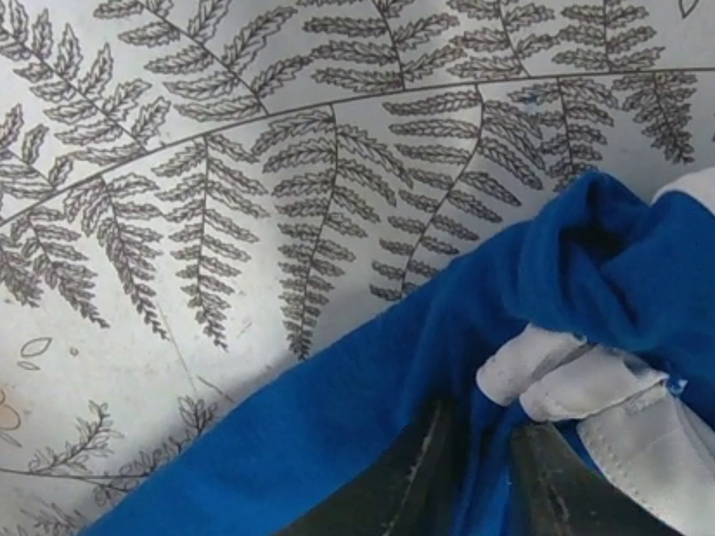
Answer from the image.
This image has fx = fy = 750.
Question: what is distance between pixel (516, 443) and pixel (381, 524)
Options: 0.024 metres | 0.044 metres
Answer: 0.044 metres

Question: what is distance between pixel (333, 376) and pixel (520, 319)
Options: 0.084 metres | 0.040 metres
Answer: 0.040 metres

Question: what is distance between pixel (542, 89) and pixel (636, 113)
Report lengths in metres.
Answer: 0.016 metres

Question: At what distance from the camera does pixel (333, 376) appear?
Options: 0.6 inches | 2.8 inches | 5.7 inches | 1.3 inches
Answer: 5.7 inches

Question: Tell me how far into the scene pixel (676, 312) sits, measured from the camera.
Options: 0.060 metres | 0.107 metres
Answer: 0.107 metres

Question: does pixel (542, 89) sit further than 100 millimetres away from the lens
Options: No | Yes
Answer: Yes

